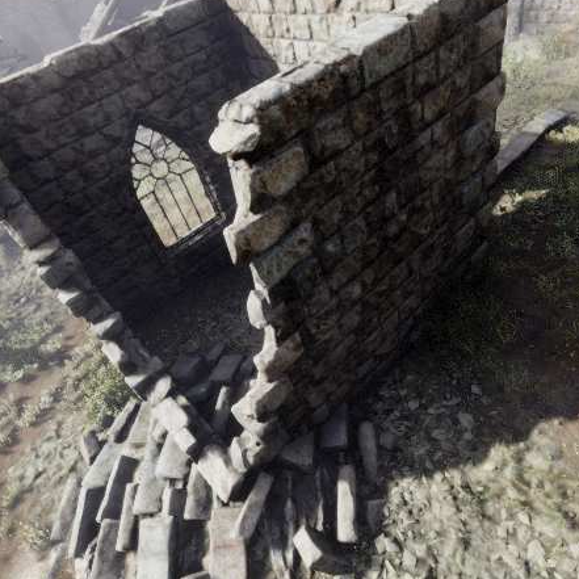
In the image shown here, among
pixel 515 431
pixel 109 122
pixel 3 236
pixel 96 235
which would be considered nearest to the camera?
pixel 515 431

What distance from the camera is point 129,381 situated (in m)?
6.52

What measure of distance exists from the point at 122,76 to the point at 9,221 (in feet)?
11.3

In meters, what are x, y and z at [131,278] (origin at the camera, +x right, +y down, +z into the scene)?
(-3.52, -0.25, 9.43)

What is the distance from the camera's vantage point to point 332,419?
629 cm

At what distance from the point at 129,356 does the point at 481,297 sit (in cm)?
608

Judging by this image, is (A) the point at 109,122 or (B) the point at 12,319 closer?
(A) the point at 109,122

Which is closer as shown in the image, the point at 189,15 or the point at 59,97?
the point at 59,97

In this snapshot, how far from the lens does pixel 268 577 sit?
16.8 feet

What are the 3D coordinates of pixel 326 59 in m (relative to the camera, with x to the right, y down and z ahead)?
(0.33, -2.04, 3.66)

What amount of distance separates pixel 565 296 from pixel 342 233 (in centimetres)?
452

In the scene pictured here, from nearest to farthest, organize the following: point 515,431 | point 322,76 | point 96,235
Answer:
1. point 322,76
2. point 515,431
3. point 96,235

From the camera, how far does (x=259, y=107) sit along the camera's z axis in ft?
10.9

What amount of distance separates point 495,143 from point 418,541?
549 cm

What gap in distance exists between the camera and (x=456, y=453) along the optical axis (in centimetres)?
578

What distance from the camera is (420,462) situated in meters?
5.83

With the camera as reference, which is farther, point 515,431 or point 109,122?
point 109,122

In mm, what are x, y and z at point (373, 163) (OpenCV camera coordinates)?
(917, -1377, 4522)

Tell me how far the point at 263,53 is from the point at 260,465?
745 centimetres

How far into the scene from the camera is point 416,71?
14.3 ft

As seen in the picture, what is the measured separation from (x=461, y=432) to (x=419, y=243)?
8.97 feet

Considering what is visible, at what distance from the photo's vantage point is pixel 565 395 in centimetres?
566

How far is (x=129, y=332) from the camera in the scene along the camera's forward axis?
677 centimetres
